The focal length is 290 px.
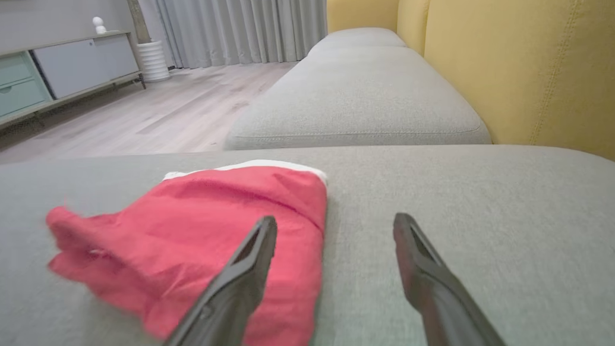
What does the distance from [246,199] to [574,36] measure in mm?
520

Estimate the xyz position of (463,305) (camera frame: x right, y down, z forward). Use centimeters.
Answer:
(3.8, 3.2, 6.6)

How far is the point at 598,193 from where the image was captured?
0.263 metres

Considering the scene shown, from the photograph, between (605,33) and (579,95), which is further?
(579,95)

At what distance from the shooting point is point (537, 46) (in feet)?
1.505

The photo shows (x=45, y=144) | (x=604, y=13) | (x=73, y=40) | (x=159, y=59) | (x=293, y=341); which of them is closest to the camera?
(x=293, y=341)

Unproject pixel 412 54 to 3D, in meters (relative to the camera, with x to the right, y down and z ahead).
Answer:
(0.425, -0.477, 1.196)

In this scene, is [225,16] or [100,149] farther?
[225,16]

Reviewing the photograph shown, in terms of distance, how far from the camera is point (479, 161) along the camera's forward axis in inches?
13.21

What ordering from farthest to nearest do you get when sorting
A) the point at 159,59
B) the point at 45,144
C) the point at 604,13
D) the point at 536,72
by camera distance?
the point at 159,59 > the point at 45,144 > the point at 536,72 > the point at 604,13

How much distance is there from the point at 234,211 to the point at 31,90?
247.3cm

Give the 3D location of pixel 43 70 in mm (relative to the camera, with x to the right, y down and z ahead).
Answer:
(-1693, -657, 2012)

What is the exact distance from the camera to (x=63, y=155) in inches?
63.44

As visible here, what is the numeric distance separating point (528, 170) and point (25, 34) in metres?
3.125

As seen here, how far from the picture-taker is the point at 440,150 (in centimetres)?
37.5

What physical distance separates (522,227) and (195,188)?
0.267m

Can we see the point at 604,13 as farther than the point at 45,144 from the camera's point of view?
No

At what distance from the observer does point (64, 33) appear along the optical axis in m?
2.522

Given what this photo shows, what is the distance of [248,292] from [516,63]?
2.066 feet

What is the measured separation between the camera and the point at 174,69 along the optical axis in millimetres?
3835

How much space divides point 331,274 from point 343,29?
2.767 m

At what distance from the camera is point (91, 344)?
179mm

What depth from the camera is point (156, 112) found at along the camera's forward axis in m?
2.156
